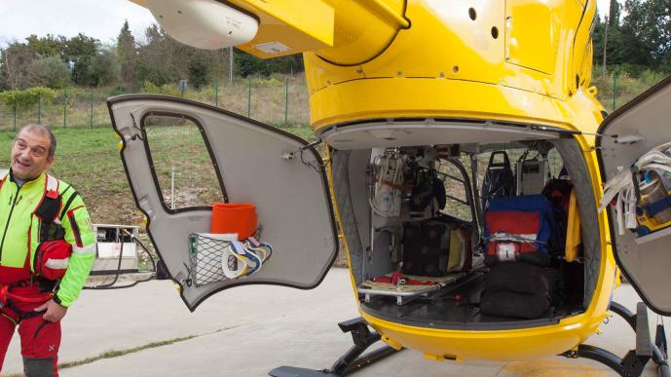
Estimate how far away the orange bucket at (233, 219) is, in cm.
420.7
